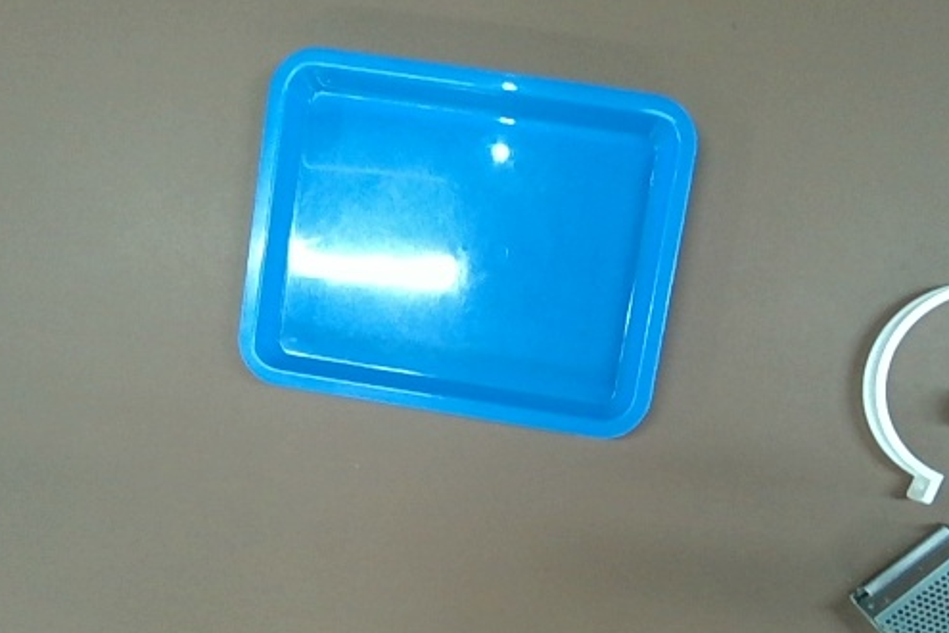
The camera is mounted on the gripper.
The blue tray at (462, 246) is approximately 33 centimetres in width.
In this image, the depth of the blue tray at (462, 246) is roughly 61 centimetres.
